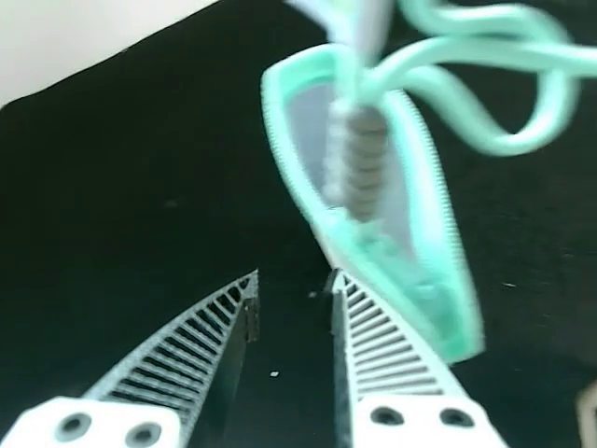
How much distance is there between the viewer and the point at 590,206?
0.328 meters

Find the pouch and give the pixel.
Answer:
(415, 279)

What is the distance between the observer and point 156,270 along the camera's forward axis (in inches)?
14.37

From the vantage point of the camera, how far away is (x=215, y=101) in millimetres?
432

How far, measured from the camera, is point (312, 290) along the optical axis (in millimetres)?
338

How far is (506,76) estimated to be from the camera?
0.387 meters

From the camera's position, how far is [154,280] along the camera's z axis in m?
0.362

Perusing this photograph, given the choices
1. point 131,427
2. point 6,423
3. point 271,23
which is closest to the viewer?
point 131,427

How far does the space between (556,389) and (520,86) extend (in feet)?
0.841

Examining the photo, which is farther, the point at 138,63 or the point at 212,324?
the point at 138,63

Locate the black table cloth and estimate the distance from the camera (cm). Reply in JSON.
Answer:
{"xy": [140, 205], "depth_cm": 39.2}

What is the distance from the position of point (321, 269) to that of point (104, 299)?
187mm

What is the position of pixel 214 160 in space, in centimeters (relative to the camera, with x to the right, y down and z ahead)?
(-8.1, -6.3, 40.2)

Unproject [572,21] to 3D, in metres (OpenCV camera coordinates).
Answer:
(0.261, -0.194, 0.400)

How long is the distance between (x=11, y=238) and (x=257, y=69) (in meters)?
0.293

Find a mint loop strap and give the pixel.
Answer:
[484,55]

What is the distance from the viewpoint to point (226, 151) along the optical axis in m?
0.404

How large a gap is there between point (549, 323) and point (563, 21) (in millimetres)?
293

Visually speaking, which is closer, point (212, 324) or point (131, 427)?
point (131, 427)

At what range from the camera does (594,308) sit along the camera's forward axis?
0.300m
